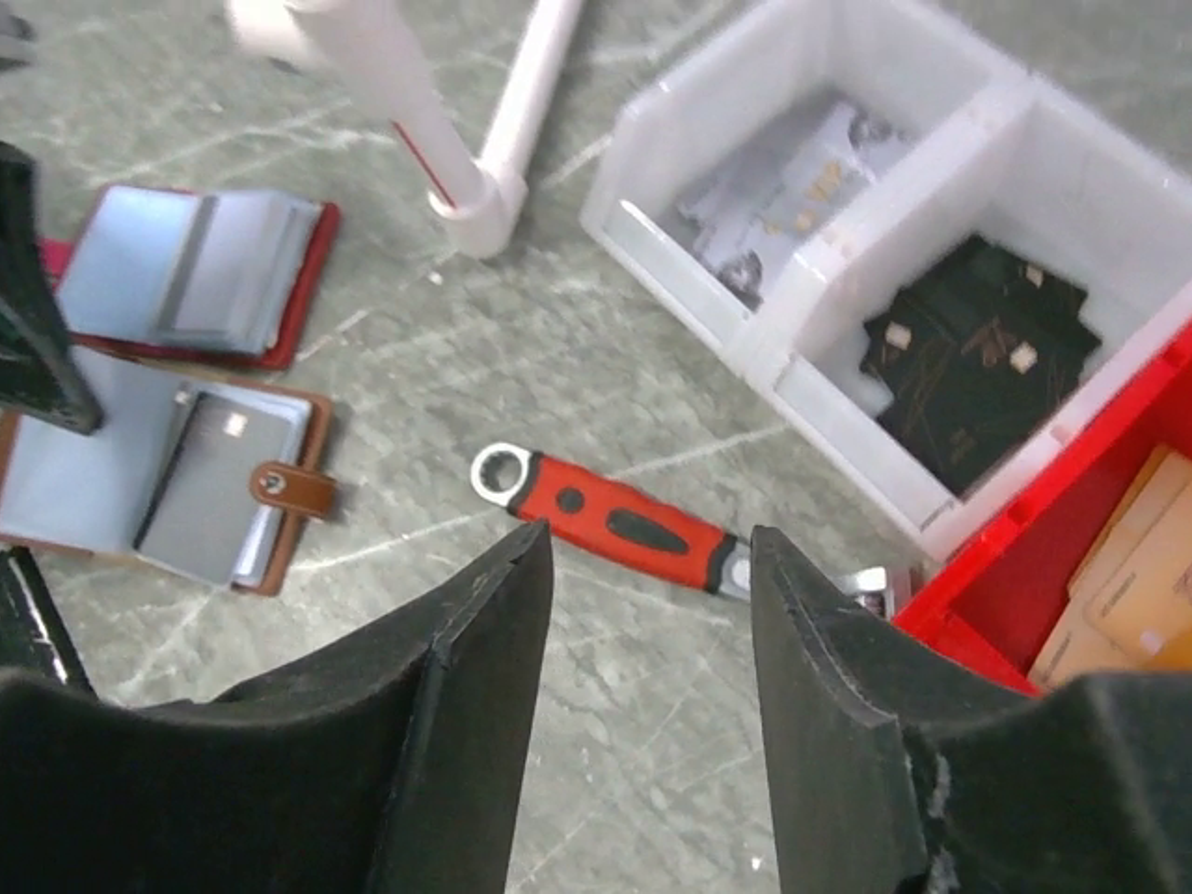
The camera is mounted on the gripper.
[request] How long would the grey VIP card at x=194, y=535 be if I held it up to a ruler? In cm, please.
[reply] That's around 9.0 cm.
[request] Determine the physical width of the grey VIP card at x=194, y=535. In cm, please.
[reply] roughly 5.2 cm
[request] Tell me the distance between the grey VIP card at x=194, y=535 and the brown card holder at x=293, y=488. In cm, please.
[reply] I get 6.2 cm.
